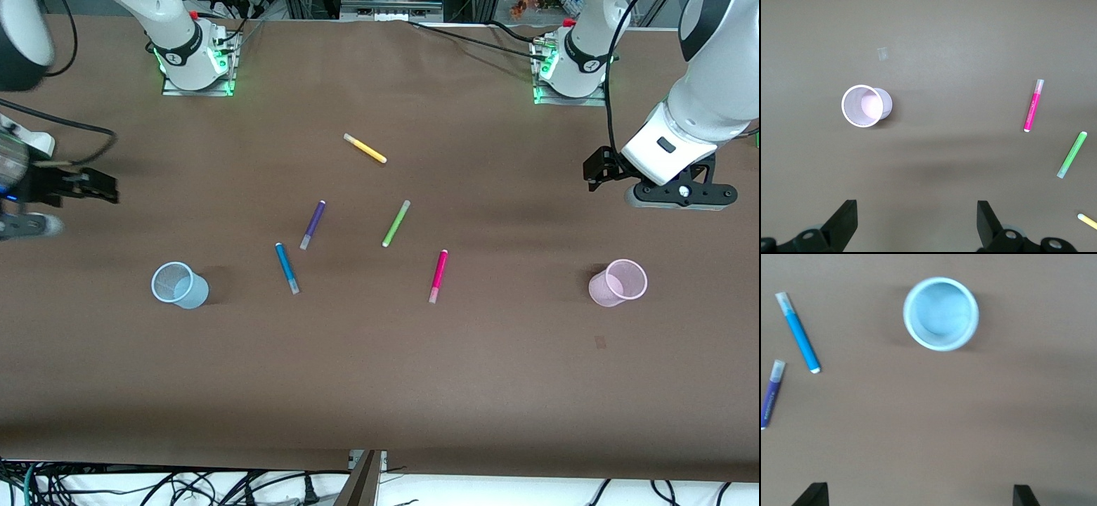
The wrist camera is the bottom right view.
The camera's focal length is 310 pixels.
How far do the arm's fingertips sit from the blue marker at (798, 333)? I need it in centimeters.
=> Looks like 41.6 cm.
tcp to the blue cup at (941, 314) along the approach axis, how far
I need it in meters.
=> It's 0.335 m.
